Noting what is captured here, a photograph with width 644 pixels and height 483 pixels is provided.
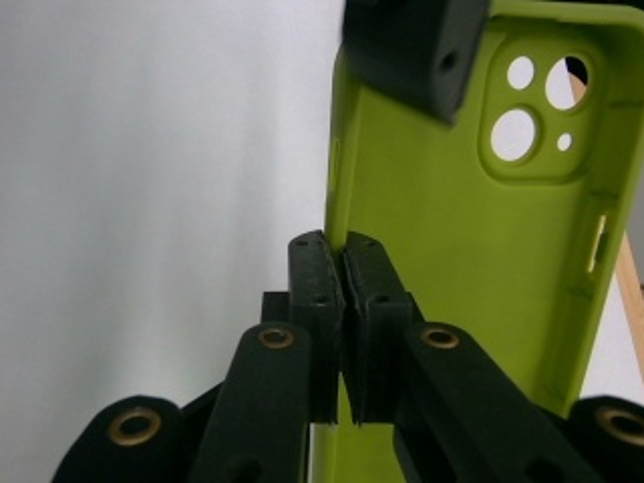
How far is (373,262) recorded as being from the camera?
0.272ft

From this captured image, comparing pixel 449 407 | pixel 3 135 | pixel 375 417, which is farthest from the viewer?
pixel 3 135

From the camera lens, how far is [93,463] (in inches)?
1.84

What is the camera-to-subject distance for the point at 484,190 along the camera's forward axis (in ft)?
0.333

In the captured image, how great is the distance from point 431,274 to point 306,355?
0.174ft

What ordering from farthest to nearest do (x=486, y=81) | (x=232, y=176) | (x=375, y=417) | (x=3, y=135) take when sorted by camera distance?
(x=232, y=176)
(x=3, y=135)
(x=486, y=81)
(x=375, y=417)

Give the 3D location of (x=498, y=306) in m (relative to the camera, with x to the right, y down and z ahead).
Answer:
(0.044, 0.016, 0.112)

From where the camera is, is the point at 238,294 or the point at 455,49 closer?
the point at 455,49

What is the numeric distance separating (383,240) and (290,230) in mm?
128

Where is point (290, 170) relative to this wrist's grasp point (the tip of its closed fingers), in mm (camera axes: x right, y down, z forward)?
(-19, -45, 125)

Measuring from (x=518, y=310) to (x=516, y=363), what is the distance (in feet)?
0.055

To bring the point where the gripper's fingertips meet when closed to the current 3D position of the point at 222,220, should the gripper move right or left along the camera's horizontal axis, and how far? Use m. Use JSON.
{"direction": "left", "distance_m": 0.049}

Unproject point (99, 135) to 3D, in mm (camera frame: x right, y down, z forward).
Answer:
(-97, -46, 184)

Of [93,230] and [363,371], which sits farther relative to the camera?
[93,230]

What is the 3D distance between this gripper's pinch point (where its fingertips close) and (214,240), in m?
0.101

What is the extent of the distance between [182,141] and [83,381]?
0.113m

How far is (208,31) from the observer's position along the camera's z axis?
236 mm

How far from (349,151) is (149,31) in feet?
0.595

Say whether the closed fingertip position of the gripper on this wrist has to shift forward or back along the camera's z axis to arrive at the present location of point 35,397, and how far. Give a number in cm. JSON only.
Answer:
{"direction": "forward", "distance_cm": 3.2}

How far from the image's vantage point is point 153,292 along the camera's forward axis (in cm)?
17.7

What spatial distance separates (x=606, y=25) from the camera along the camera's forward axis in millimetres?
92

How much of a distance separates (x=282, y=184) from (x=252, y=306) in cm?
6.9

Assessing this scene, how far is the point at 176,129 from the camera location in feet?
0.676

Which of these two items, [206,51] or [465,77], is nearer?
[465,77]

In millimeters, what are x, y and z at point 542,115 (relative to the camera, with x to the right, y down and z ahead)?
(48, -28, 99)

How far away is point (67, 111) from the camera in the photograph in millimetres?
179

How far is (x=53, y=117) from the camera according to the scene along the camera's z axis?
0.175 metres
